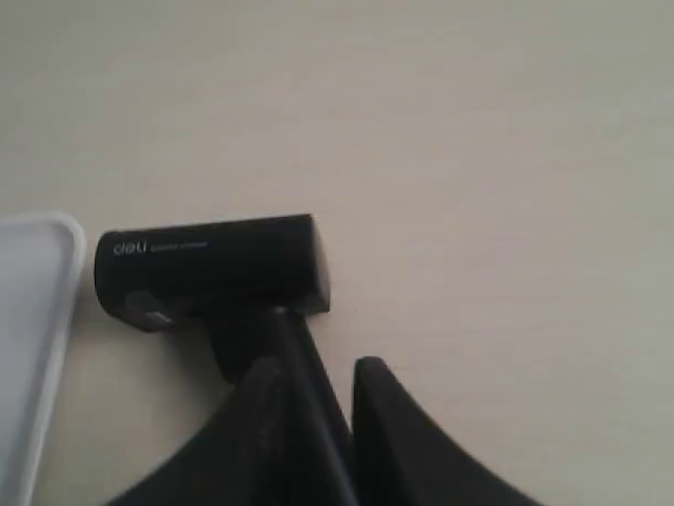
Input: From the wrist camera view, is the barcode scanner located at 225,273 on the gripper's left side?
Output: Yes.
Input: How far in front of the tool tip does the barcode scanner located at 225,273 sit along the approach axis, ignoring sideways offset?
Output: 9.9 cm.
